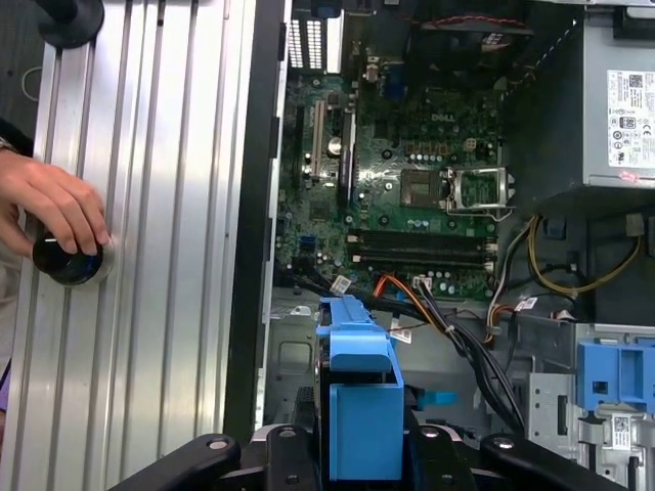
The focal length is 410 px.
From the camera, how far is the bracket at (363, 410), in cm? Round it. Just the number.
11
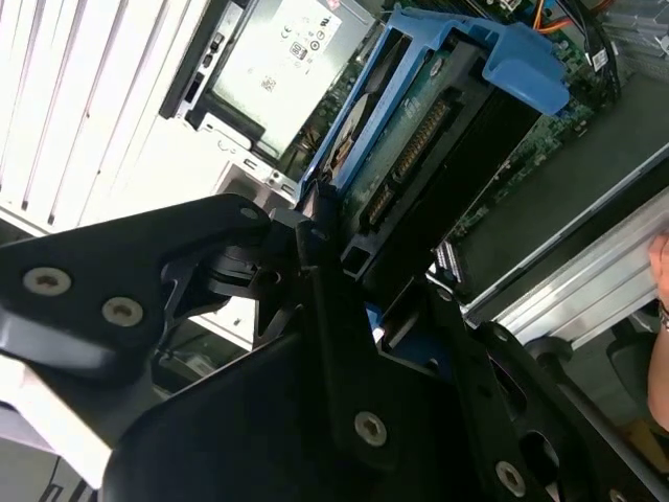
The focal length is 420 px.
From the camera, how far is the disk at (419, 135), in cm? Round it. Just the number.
11
